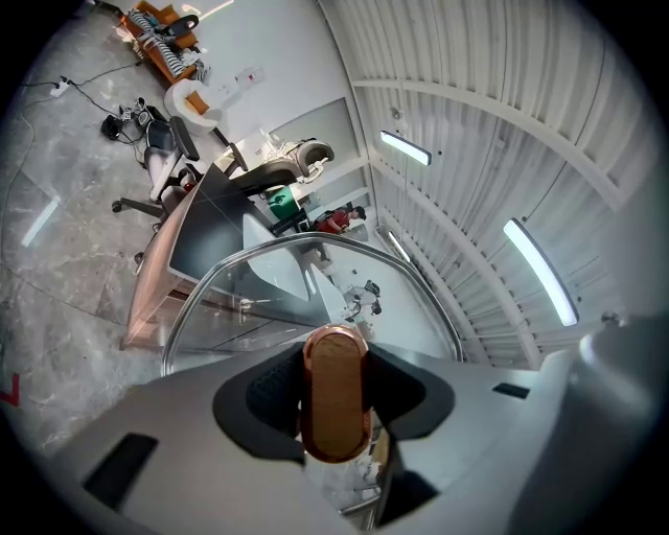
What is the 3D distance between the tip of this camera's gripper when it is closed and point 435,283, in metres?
4.425

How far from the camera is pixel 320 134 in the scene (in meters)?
2.896

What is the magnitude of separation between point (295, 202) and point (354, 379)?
3.628 metres

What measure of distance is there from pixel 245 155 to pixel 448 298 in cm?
536.6

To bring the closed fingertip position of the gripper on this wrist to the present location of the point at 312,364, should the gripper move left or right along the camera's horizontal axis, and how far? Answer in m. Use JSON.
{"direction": "left", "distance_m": 0.021}

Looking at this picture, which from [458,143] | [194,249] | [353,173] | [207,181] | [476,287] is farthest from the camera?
[353,173]

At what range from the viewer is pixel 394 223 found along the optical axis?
457.7 centimetres

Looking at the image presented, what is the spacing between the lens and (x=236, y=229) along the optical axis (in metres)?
0.447

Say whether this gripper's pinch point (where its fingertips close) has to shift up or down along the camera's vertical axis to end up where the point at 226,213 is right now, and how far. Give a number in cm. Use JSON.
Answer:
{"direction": "up", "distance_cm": 21.8}

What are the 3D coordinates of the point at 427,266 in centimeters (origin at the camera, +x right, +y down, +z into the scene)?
(247.2, 0.7, 381.2)

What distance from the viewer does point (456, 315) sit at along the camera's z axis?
3140mm

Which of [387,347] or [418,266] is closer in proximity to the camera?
[387,347]

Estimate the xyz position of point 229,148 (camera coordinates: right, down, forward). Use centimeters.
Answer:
(-187.4, -213.3, 214.7)

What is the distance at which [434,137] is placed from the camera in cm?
165.5

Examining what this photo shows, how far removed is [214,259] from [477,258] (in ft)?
10.147

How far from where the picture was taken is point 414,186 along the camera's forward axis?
113.09 inches

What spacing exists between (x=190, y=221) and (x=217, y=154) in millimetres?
2900

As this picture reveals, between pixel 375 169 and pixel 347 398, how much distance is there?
486.8 cm

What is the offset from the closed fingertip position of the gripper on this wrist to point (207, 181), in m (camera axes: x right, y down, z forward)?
(-0.390, -0.314, 0.260)

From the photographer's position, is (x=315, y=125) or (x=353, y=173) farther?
(x=353, y=173)

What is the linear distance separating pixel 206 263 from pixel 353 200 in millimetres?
4985

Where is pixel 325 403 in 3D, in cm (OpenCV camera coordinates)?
(-0.5, 8.4, 7.8)

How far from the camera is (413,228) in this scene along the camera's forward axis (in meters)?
3.783

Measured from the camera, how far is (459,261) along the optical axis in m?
2.634

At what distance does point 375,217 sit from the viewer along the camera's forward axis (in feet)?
16.551

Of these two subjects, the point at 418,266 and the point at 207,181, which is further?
the point at 418,266

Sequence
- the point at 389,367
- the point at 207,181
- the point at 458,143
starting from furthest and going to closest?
the point at 458,143
the point at 207,181
the point at 389,367
